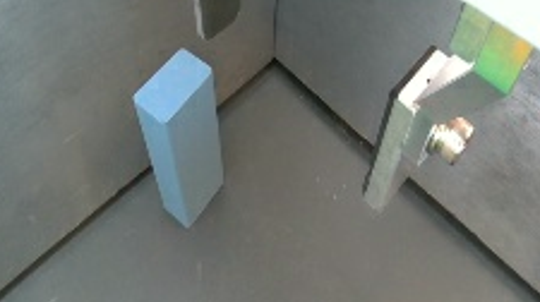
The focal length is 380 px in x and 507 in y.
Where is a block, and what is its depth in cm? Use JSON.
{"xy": [176, 109], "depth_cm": 24.8}
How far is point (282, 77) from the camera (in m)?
0.409
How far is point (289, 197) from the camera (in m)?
0.337
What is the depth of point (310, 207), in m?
0.332
